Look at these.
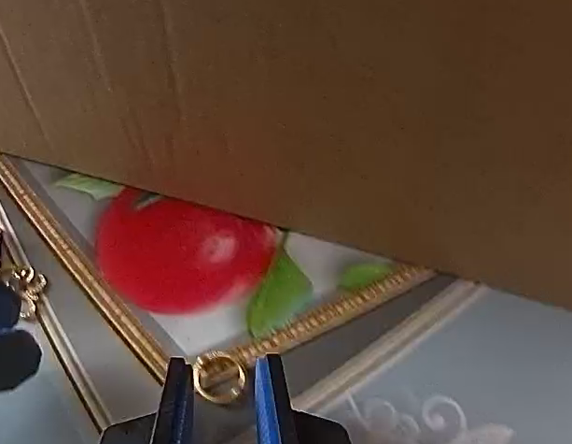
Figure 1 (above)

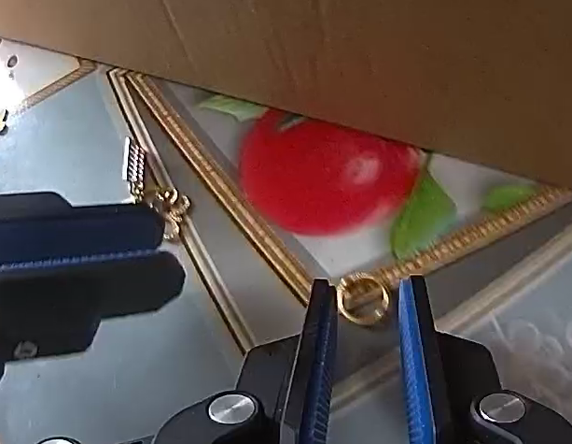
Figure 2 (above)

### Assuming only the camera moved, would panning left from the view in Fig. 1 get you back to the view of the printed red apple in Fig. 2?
Yes

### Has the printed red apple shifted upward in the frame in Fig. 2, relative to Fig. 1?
Yes

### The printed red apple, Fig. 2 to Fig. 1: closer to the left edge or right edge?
Left edge

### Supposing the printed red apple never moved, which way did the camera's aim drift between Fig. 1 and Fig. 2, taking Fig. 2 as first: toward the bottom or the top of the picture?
The top

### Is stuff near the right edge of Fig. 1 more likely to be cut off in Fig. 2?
Yes

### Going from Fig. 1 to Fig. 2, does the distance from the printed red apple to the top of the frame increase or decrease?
Decrease

